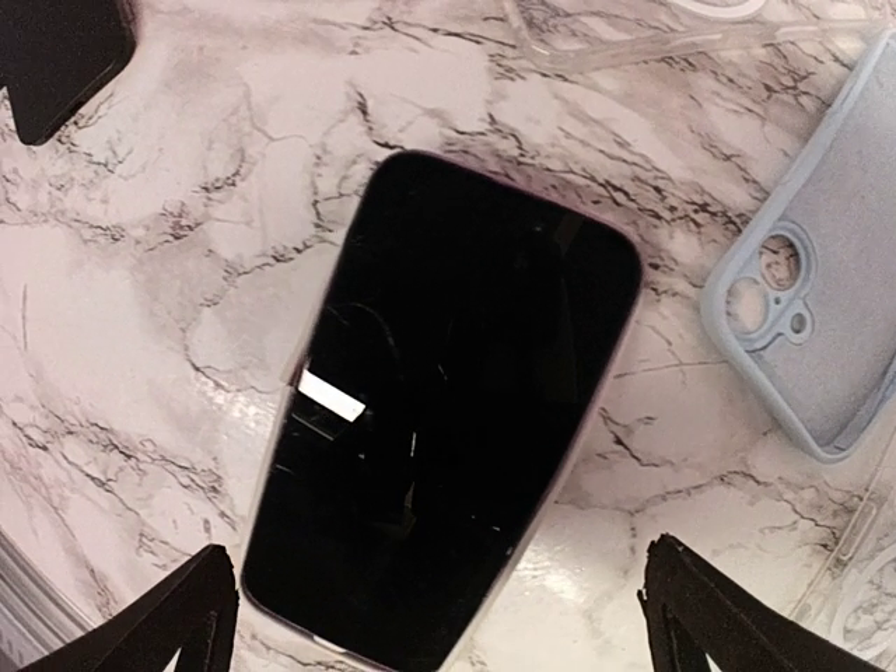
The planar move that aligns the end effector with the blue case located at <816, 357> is 11.3 cm right and 3.1 cm up.
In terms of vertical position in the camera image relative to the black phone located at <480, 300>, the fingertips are further down.
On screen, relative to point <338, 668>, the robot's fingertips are higher.
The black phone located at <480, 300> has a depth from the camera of 11.0 cm.
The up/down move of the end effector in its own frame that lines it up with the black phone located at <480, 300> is 4.6 cm up.
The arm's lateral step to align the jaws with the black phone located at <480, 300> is 0.9 cm right.
